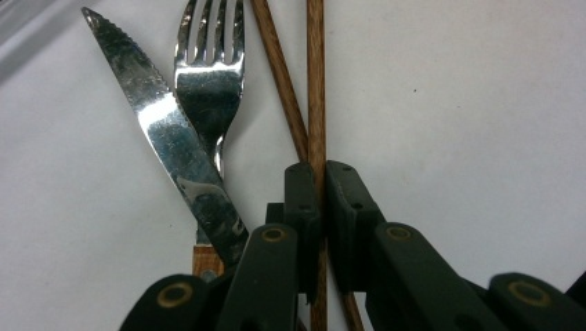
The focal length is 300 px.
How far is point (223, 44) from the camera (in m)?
0.110
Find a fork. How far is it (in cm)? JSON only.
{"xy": [208, 75], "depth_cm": 10.8}
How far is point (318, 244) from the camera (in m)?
0.075
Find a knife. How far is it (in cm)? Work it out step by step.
Position in the image: (172, 135)
Edges: (149, 141), (187, 119)
Size in pixels = √((187 - 149)² + (141 - 119)²) = 44 px
Physical size ≈ 1.5 cm
Depth = focal length × physical size / size in pixels = 300 × 1.5 / 44 = 10.2 cm
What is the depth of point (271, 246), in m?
0.065
